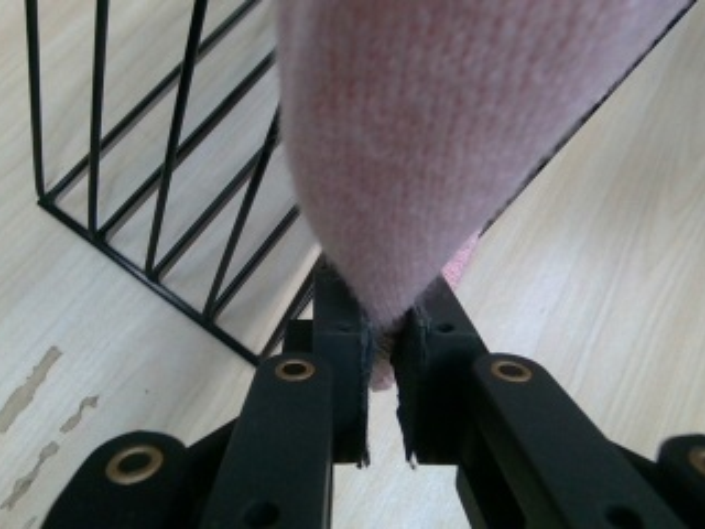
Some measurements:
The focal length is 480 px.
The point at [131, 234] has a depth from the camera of 22.2 centimeters.
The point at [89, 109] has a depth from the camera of 23.7 centimeters.
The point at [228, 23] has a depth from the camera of 26.3 centimeters.
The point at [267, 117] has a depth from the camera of 25.1 centimeters.
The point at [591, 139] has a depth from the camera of 28.3 centimeters.
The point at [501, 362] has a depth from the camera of 7.3 centimeters.
